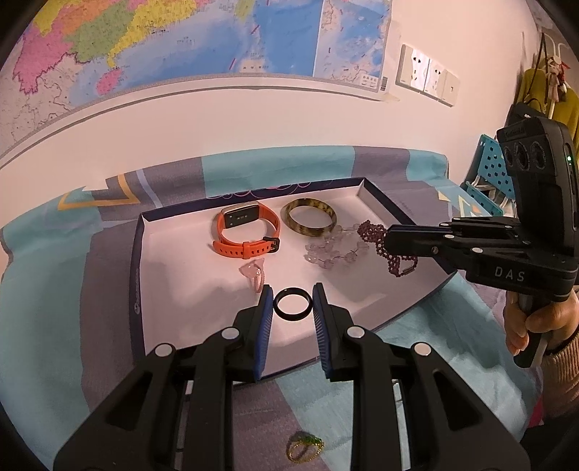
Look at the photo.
[request] Range to the spot at (x=181, y=69)? Answer in a sentence.
[reply] From where the picture was taken, the spot at (x=181, y=69) is about 0.188m away.
[request] what depth is the spot at (x=450, y=162) at
Answer in a sentence.
[reply] The distance between the camera and the spot at (x=450, y=162) comes out to 0.558m.
[request] What's the depth of the spot at (x=345, y=67) in this frame? Answer in a sentence.
[reply] From the viewpoint of this photo, the spot at (x=345, y=67) is 0.266m away.
[request] how much farther is the spot at (x=311, y=411) compared to the spot at (x=393, y=360)
Answer in a sentence.
[reply] Along the optical axis, the spot at (x=311, y=411) is offset behind the spot at (x=393, y=360) by 0.054m.
[request] What distance separates the spot at (x=248, y=152) from the camera? Tell me briefly.
[reply] The camera is separated from the spot at (x=248, y=152) by 0.299m.
[request] At what distance from the camera does the spot at (x=342, y=78) appear? Answer in a sentence.
[reply] The distance between the lens and the spot at (x=342, y=78) is 0.277m.
[request] Checking: how far is the spot at (x=450, y=162) from the spot at (x=393, y=360)? Answer in a sentence.
[reply] The vector from the spot at (x=450, y=162) to the spot at (x=393, y=360) has a length of 0.741m.
